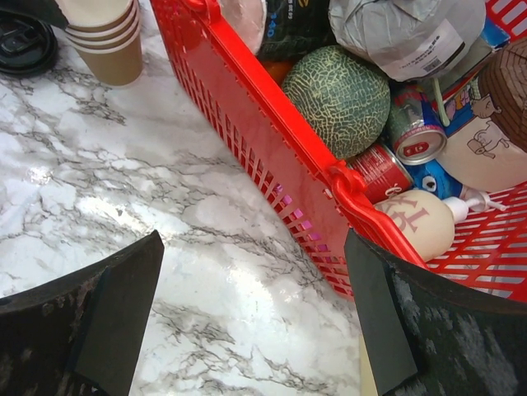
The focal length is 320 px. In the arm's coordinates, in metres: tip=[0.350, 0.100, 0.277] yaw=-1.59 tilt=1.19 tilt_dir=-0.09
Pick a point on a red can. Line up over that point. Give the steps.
Red can: pixel (387, 177)
Going straight down, the gripper lands at: (222, 280)
Error right in the image ≈ 0.172 m
Error up in the image ≈ 0.104 m
Image right, in the arm's axes = (cos(yaw), sin(yaw)) = (cos(-1.59), sin(-1.59)) = (-0.019, -1.000)
Image up, in the arm's axes = (-sin(yaw), cos(yaw)) = (1.000, -0.019)
Move = error right * image right + error up * image up = 0.172 * (-0.019, -1.000) + 0.104 * (1.000, -0.019) = (0.101, -0.174) m
Goal = tip + move = (0.350, 0.100) + (0.101, -0.174) = (0.451, -0.074) m
Length of the move = sqrt(0.101^2 + (-0.174)^2) = 0.201 m
Lined up before the move (within 0.02 m)? 0.201 >= 0.02, so no
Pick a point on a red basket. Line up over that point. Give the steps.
Red basket: pixel (315, 194)
Going straight down, the gripper lands at: (222, 280)
Error right in the image ≈ 0.062 m
Error up in the image ≈ 0.055 m
Image right, in the arm's axes = (cos(yaw), sin(yaw)) = (cos(-1.59), sin(-1.59)) = (-0.019, -1.000)
Image up, in the arm's axes = (-sin(yaw), cos(yaw)) = (1.000, -0.019)
Move = error right * image right + error up * image up = 0.062 * (-0.019, -1.000) + 0.055 * (1.000, -0.019) = (0.054, -0.063) m
Goal = tip + move = (0.350, 0.100) + (0.054, -0.063) = (0.404, 0.037) m
Length of the move = sqrt(0.054^2 + (-0.063)^2) = 0.083 m
Lined up before the move (within 0.02 m)? 0.083 >= 0.02, so no
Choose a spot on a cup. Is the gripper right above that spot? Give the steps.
Cup: pixel (116, 66)
Going straight down, the gripper lands at: (222, 280)
Error right in the image ≈ -0.141 m
Error up in the image ≈ 0.249 m
Image right, in the arm's axes = (cos(yaw), sin(yaw)) = (cos(-1.59), sin(-1.59)) = (-0.019, -1.000)
Image up, in the arm's axes = (-sin(yaw), cos(yaw)) = (1.000, -0.019)
Move = error right * image right + error up * image up = -0.141 * (-0.019, -1.000) + 0.249 * (1.000, -0.019) = (0.252, 0.136) m
Goal = tip + move = (0.350, 0.100) + (0.252, 0.136) = (0.602, 0.236) m
Length of the move = sqrt(0.252^2 + 0.136^2) = 0.286 m
Lined up (within 0.02 m)? 0.286 >= 0.02, so no
